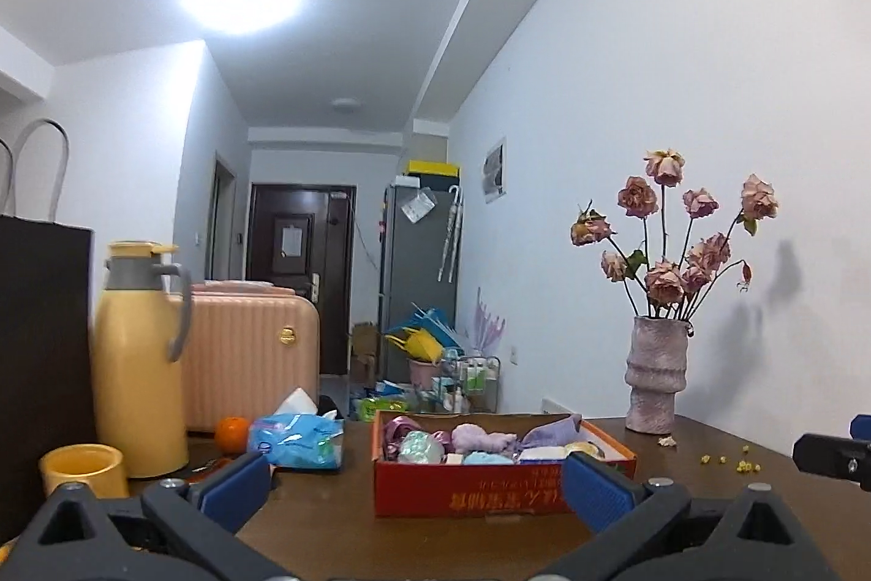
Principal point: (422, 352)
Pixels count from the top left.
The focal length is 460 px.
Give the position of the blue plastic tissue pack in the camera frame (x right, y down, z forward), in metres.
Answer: (-0.166, 0.135, 0.609)
